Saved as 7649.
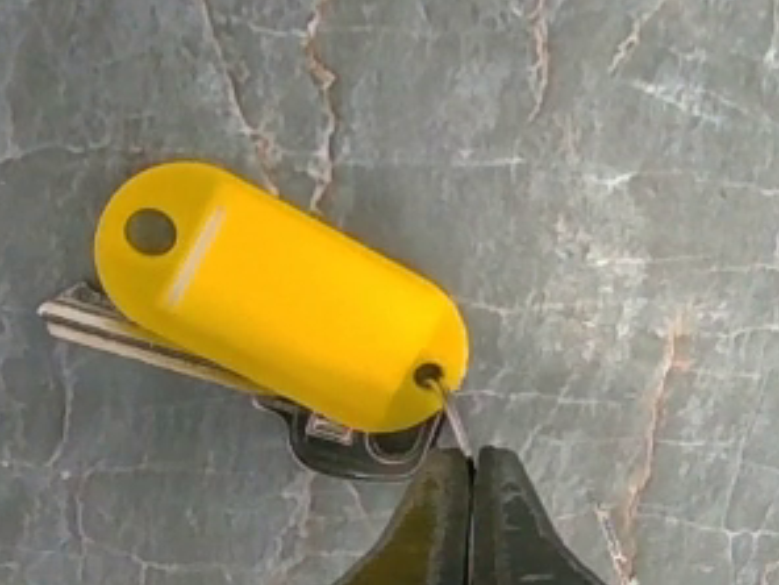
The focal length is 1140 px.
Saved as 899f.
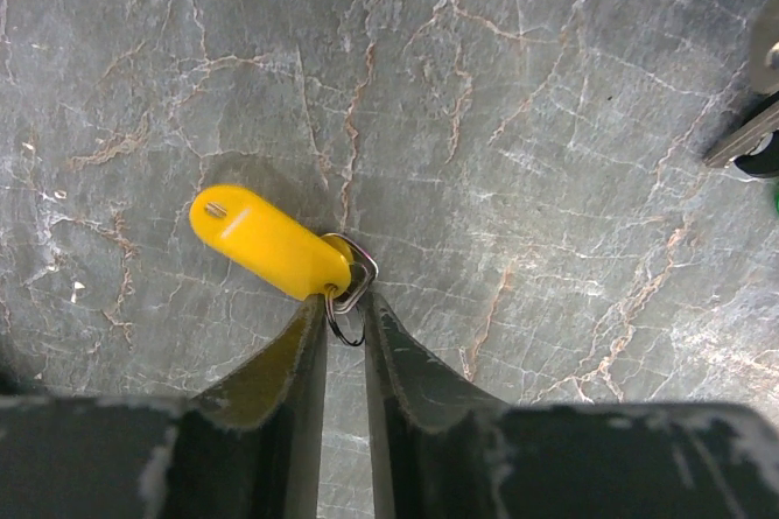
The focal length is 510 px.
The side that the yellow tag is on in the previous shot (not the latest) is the left.
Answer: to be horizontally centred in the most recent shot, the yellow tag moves right.
